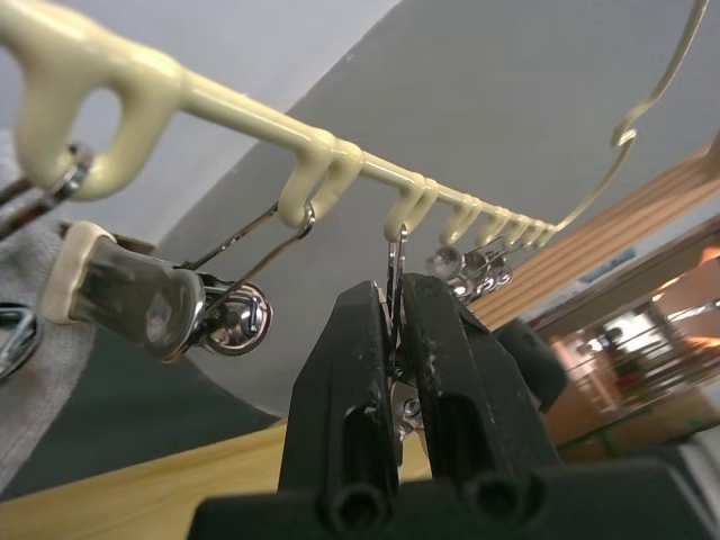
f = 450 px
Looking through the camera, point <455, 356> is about 6.8 centimetres away.
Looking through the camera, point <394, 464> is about 6.4 centimetres away.
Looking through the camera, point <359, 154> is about 9.7 centimetres away.
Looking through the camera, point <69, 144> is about 7.7 centimetres away.
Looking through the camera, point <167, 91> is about 6.7 centimetres away.
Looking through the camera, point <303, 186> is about 9.4 centimetres away.
